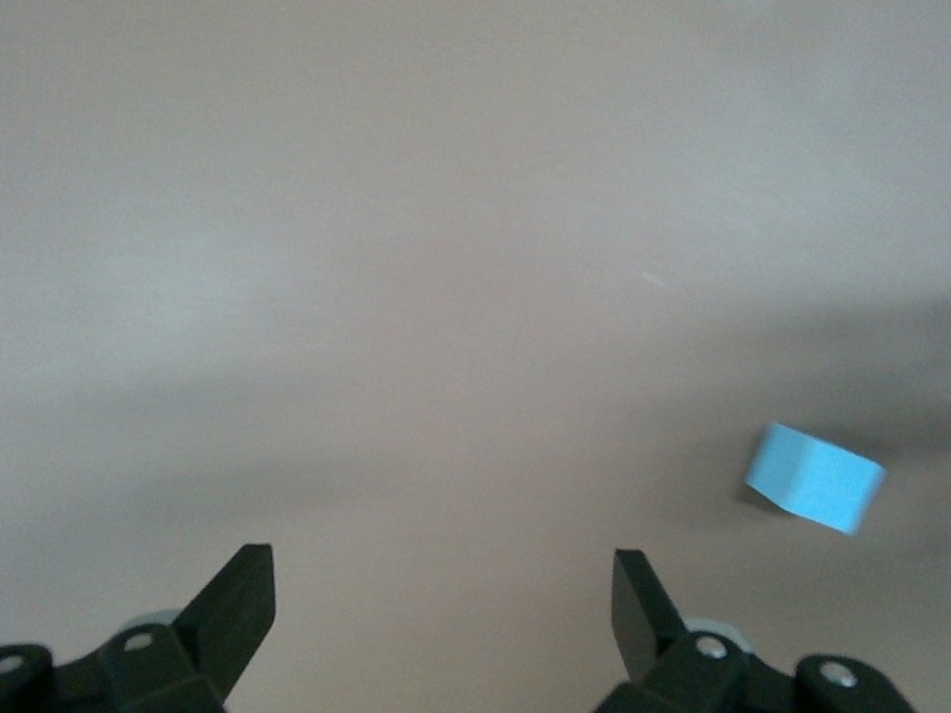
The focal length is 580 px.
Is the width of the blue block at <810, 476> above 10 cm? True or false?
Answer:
false
